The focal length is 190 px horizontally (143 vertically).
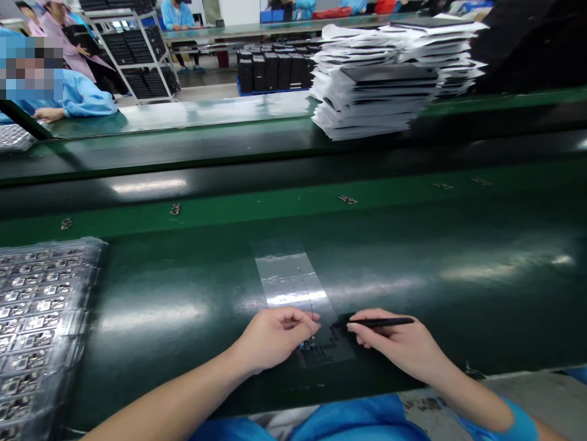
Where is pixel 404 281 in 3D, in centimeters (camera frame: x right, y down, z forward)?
(19.4, 14.8, 41.1)

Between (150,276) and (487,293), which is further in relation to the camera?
(487,293)

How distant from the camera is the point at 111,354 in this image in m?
0.248

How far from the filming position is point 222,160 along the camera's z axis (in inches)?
24.35

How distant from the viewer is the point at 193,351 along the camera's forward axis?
275 mm

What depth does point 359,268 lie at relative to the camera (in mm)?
415

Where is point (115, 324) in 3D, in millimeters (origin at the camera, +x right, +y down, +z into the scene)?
(-302, 237, 270)

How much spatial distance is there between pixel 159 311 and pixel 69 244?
10.55 inches

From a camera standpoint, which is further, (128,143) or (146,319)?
(128,143)

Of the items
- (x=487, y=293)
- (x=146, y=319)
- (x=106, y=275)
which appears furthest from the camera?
(x=487, y=293)

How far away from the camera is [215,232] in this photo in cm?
41.9

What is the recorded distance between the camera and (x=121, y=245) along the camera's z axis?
361 mm

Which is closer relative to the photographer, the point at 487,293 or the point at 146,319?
the point at 146,319

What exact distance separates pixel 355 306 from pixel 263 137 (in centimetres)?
73.4

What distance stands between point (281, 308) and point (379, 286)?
0.202 meters

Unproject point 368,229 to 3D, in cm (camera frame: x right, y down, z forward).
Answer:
(15.7, 2.7, 48.1)

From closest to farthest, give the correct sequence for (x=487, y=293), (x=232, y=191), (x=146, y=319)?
(x=146, y=319) → (x=487, y=293) → (x=232, y=191)

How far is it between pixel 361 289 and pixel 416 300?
0.294ft

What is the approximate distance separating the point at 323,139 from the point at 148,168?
2.103 ft

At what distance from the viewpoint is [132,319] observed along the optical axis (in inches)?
11.05

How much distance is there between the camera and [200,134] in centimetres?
70.6

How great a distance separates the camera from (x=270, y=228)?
0.445 metres

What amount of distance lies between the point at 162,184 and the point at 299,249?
464 mm
